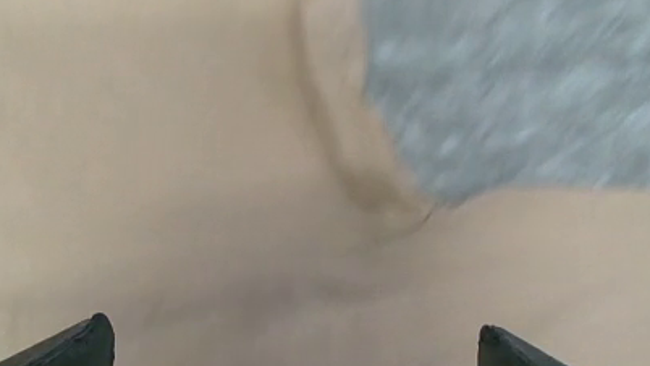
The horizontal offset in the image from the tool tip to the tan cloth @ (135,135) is 0.06 meters to the left.
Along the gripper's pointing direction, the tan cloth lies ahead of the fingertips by 0.10 meters.
